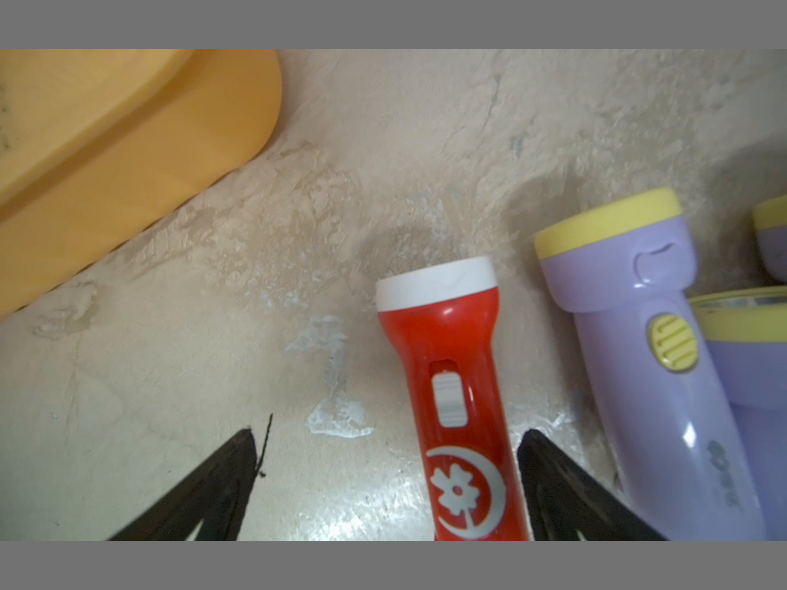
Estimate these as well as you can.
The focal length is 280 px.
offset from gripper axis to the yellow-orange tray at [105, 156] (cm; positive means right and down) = [-10.3, -8.4]
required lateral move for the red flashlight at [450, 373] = right
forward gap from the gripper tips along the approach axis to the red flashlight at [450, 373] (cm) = 0.7
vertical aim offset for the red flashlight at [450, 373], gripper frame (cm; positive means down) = -2.6
